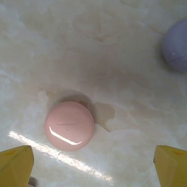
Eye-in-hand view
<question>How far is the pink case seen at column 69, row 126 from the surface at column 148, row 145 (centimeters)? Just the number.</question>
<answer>8.7</answer>
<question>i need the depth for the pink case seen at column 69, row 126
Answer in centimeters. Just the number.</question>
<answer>14.7</answer>
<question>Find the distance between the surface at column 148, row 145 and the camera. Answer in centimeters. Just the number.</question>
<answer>16.4</answer>
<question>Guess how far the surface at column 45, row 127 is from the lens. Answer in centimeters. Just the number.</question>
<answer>14.7</answer>
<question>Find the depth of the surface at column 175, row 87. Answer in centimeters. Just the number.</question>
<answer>15.9</answer>
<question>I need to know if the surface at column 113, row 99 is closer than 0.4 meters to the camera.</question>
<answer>Yes</answer>
